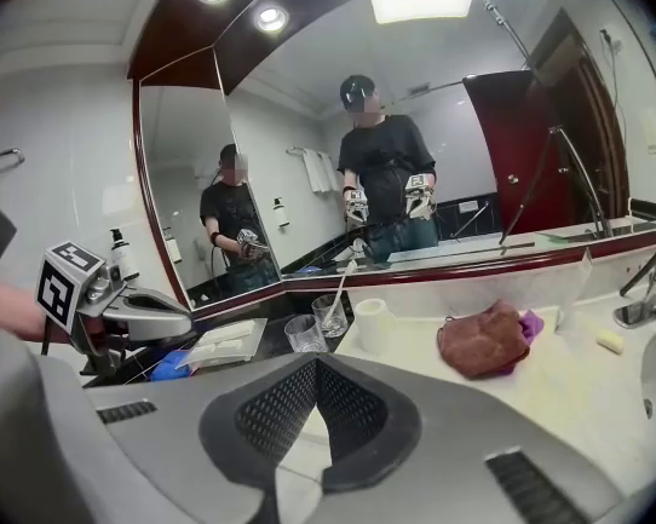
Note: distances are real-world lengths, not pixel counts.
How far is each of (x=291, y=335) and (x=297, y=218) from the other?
36.98 inches

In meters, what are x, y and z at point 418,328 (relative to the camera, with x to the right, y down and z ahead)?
(0.212, 0.155, 0.393)

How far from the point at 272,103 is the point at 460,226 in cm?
244.5

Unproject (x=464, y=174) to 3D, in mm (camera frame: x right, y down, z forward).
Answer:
(1645, -1033, 1795)

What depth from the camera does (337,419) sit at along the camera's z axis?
76 millimetres

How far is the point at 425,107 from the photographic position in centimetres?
165.1

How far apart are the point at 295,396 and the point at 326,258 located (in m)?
1.371

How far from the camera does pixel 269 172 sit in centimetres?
101.2

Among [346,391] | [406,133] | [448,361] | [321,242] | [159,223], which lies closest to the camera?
[346,391]

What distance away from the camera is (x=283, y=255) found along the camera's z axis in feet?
3.419

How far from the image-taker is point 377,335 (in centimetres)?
34.8

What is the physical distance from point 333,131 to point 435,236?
4.899ft

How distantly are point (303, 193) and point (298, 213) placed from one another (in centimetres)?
19.7

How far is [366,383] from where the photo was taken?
0.219ft

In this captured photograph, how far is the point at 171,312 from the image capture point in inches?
6.76

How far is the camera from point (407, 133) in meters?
0.780

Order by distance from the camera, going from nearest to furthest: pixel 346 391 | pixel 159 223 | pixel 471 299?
pixel 346 391, pixel 471 299, pixel 159 223

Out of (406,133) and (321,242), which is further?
(321,242)

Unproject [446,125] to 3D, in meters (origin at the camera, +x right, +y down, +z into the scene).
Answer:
(1.408, -1.592, 1.643)

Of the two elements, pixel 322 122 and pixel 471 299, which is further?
pixel 322 122

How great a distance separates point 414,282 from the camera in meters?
0.394

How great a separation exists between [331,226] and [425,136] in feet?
5.573

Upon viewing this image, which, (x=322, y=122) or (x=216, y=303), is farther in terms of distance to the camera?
(x=322, y=122)
